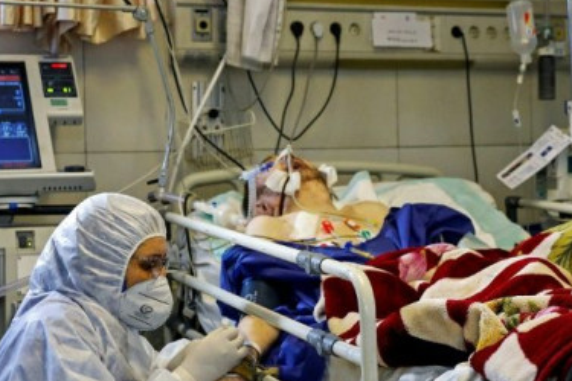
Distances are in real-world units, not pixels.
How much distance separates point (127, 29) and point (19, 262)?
897 mm

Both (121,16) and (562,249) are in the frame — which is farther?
(121,16)

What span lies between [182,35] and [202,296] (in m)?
1.06

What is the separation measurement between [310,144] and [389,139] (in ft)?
1.04

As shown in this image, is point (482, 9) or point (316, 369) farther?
point (482, 9)

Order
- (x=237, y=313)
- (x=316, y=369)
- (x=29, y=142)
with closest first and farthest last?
(x=316, y=369) < (x=237, y=313) < (x=29, y=142)

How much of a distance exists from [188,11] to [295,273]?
60.4 inches

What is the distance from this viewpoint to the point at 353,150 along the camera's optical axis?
4335mm

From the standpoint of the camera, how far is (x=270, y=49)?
13.0ft

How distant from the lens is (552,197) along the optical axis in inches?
156

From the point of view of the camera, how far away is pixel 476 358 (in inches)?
75.9

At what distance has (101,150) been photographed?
13.3 ft

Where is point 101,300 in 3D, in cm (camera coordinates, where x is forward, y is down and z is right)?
(255, 24, -39)

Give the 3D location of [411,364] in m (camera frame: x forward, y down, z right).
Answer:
(2.19, 0.33, 0.23)

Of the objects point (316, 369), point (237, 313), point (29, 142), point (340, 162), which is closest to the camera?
point (316, 369)

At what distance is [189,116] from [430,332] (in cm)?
216

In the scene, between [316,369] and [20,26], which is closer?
[316,369]

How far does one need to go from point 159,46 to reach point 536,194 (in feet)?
4.95

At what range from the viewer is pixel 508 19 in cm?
426

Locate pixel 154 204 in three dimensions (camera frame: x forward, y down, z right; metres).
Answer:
(3.79, 0.05, -0.42)

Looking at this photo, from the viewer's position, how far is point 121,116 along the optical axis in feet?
13.4

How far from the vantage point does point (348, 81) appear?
4.33 m

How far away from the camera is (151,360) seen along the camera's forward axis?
2720mm
